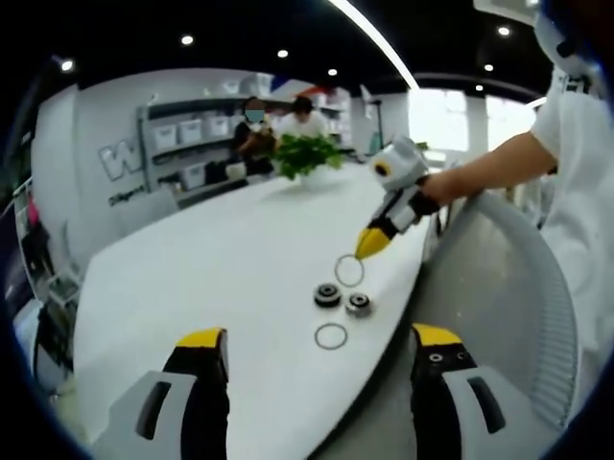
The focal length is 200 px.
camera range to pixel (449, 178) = 0.270 m
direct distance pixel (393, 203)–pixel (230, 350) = 0.326 m
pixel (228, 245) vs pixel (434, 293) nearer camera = pixel (434, 293)
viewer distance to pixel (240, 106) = 2.331 m
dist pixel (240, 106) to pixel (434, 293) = 3.059 m
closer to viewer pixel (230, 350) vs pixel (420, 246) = pixel (230, 350)
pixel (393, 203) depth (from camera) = 0.299 m
